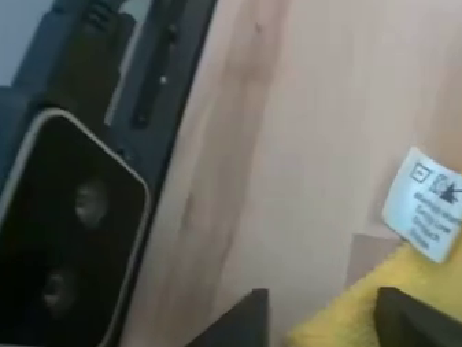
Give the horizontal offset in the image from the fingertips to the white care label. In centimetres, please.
2.4 cm to the right

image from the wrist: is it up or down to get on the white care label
up

